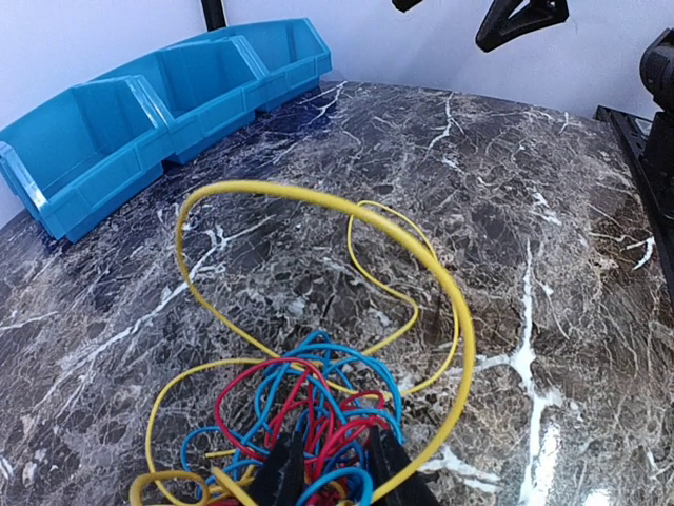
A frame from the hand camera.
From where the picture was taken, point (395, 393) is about 15.5 cm away.
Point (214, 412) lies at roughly 15.1 cm from the camera.
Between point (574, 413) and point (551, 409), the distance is 1.4 cm.
